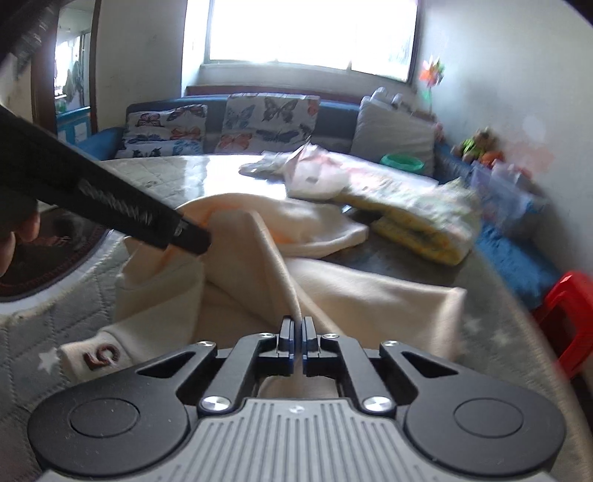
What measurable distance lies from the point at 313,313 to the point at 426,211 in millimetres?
253

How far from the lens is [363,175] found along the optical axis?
1.654ft

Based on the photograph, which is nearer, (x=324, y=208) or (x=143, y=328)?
(x=143, y=328)

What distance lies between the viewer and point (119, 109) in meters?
1.59

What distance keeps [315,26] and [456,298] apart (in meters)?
2.86

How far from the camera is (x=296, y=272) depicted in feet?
0.72

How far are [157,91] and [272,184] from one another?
1.89 m

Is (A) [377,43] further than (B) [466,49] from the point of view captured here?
Yes

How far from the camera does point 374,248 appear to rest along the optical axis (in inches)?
11.98

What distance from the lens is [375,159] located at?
5.510 ft

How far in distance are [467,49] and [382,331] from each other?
2361 millimetres

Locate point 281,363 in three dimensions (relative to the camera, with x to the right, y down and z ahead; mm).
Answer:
(-5, 36, 88)

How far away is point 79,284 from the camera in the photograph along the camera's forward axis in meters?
0.21

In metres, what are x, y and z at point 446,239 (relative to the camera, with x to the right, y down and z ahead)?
(0.166, -0.018, 0.274)

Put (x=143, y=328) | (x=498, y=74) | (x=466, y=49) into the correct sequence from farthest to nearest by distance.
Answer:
(x=466, y=49) > (x=498, y=74) > (x=143, y=328)

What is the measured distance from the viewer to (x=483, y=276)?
28.1 cm

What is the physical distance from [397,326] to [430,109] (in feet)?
8.13

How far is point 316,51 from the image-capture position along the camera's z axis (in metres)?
2.12

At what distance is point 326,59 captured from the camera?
2.17 m

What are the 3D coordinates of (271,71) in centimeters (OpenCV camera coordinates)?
(-22.8, -166.2, 206.9)

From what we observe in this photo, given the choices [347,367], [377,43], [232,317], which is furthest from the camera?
[377,43]

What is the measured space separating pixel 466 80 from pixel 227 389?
235.6 centimetres

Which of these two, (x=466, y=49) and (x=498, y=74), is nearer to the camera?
(x=498, y=74)
